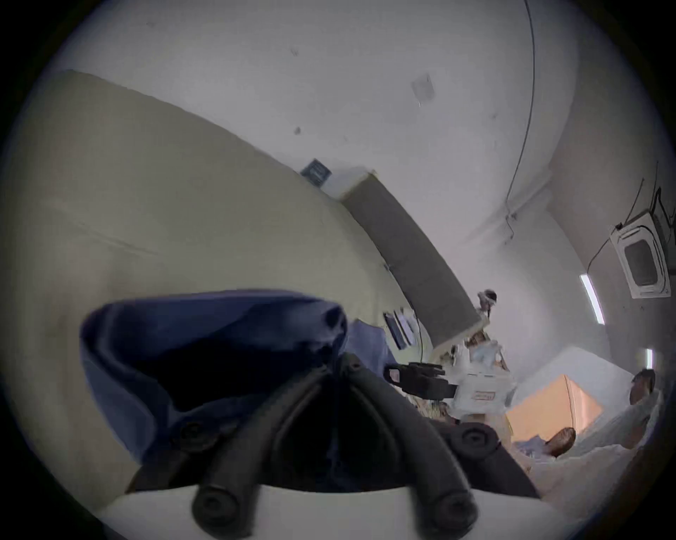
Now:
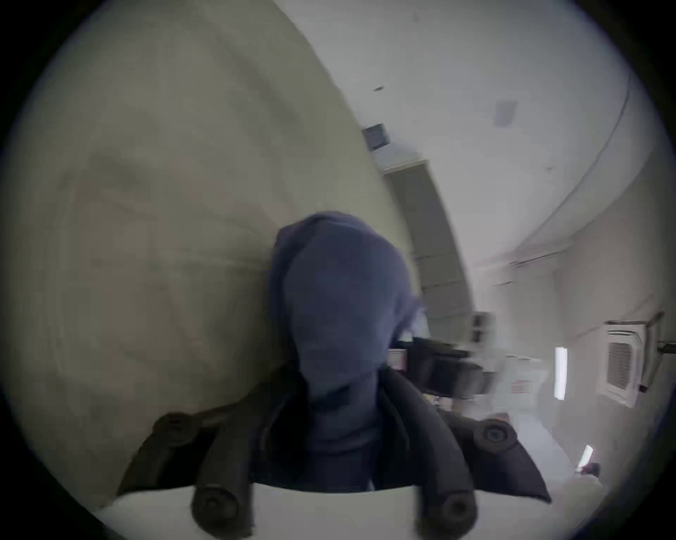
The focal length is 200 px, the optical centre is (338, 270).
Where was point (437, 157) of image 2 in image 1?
[381, 161]
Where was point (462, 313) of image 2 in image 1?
[454, 298]
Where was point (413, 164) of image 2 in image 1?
[362, 179]
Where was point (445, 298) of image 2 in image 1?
[433, 294]
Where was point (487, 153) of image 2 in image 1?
[427, 133]
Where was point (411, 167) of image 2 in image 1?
[361, 183]
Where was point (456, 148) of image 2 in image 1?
[394, 145]
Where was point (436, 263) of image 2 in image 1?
[413, 264]
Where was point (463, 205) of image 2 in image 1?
[432, 190]
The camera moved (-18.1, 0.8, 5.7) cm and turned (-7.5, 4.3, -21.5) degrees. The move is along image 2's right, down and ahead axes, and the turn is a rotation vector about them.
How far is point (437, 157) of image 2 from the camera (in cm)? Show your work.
In image 1: (381, 161)
Lens distortion: too large to triangulate
Estimated depth: about 114.8 cm
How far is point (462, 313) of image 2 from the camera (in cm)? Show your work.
In image 1: (454, 298)
Lens distortion: too large to triangulate
Estimated depth: about 84.6 cm
